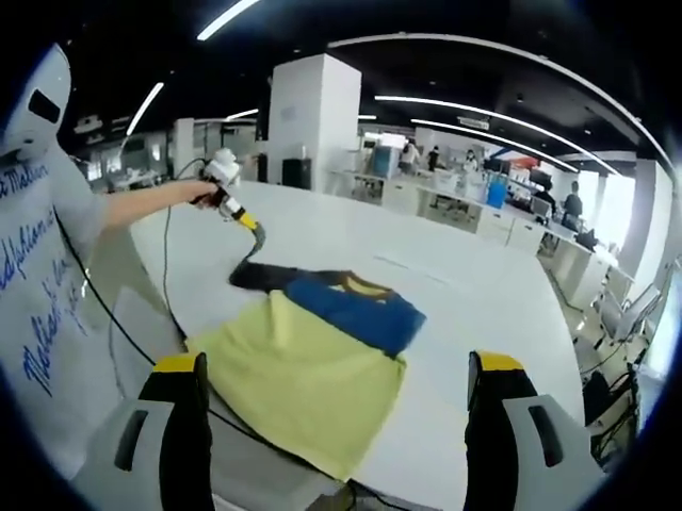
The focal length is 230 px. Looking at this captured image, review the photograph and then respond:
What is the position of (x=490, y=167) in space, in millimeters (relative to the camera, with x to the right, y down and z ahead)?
(3819, -2209, 4323)

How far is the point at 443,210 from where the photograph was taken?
439.3 cm

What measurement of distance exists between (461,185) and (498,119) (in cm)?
379.2

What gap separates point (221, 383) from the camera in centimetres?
29.0

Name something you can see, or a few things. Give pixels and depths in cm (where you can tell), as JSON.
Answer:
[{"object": "black cable", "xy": [165, 278]}, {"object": "white pillar", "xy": [309, 117], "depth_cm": 267.2}, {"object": "black sleeve", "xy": [256, 277], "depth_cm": 56.1}, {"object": "garment", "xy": [309, 367], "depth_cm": 33.7}]

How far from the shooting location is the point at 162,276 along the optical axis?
520 mm

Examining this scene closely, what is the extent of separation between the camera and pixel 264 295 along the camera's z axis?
508 millimetres

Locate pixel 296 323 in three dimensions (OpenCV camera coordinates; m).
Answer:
(-0.079, 0.133, 0.433)

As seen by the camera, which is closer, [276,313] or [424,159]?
[276,313]

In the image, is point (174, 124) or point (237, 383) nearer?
point (237, 383)

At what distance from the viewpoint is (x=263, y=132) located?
3.191 meters

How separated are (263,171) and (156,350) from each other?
372.3 cm

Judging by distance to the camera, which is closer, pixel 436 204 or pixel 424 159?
pixel 436 204

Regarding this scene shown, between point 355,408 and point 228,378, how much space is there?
0.678 feet

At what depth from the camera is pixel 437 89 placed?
3247 mm

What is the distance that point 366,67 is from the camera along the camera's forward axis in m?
2.938

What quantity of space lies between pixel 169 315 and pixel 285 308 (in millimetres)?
280

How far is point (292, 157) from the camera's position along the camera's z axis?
3.053 m
